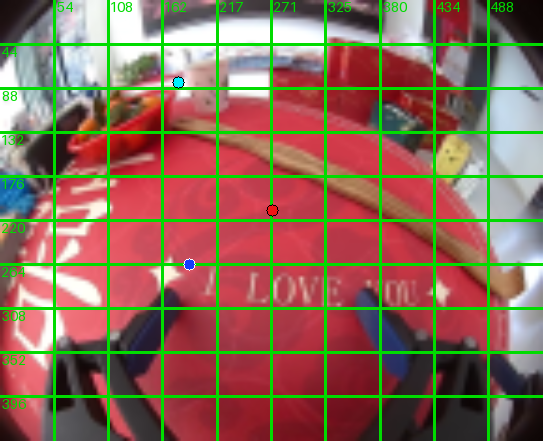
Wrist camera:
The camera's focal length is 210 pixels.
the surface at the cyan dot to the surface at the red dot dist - 157.1 centimetres
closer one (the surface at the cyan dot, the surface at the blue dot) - the surface at the blue dot
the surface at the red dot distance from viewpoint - 15.0 centimetres
